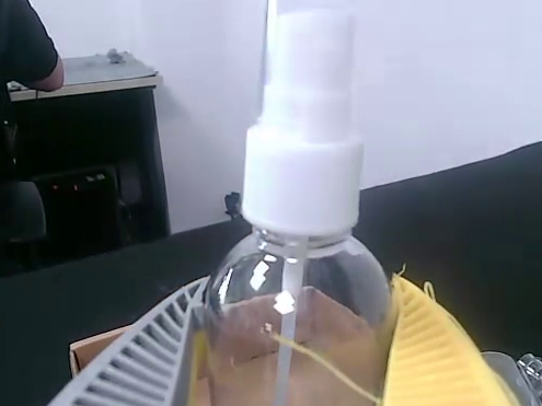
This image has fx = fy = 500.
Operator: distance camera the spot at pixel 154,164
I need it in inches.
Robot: Depth: 71 inches.
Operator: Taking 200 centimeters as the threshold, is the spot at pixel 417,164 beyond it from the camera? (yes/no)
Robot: No
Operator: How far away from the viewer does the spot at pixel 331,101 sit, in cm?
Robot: Estimated at 10 centimeters.
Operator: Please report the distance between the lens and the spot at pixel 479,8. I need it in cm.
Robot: Maybe 81 centimeters.
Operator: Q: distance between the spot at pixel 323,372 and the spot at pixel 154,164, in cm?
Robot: Straight line: 175 centimeters.
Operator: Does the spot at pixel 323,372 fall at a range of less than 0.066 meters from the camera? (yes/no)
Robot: No
